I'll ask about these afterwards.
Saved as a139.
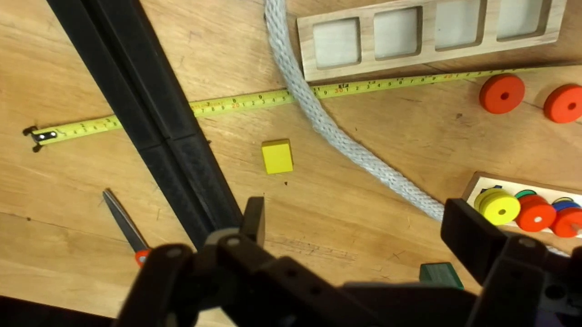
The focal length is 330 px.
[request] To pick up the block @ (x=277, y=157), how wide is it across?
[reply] Approx. 3.0 centimetres
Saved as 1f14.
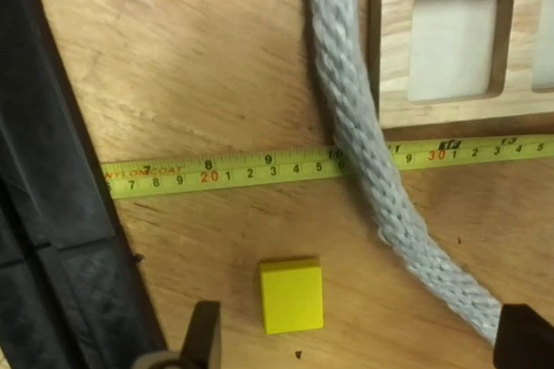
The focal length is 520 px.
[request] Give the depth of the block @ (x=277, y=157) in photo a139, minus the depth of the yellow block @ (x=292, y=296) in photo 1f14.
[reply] 10.4 centimetres
